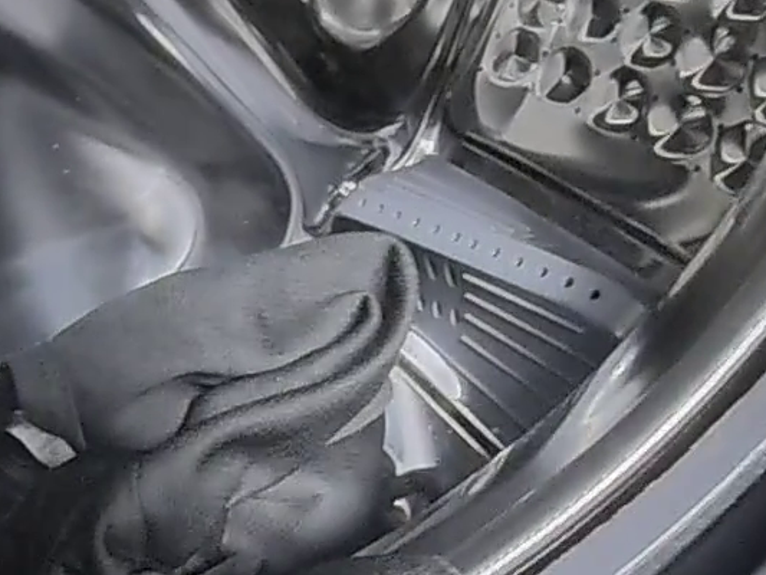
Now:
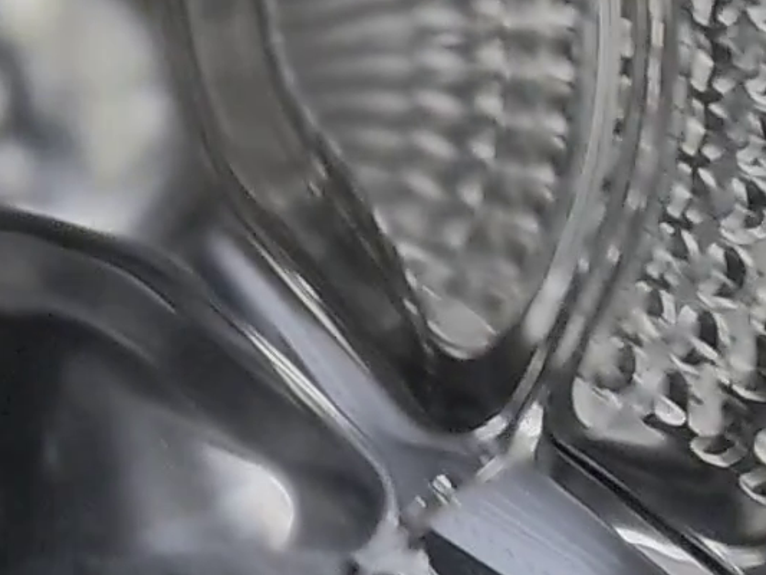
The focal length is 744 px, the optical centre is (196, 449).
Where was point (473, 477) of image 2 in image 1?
[378, 170]
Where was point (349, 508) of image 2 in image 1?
[255, 208]
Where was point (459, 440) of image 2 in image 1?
[362, 138]
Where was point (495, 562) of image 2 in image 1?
[404, 237]
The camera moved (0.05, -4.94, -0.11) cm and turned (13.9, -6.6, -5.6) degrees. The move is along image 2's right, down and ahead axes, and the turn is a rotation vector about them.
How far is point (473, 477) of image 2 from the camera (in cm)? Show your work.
Match in image 1: (378, 170)
Lens distortion: too large to triangulate
Depth ≈ 33.6 cm
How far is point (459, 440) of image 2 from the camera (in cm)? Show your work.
Match in image 1: (362, 138)
Lens distortion: too large to triangulate
Depth ≈ 33.8 cm
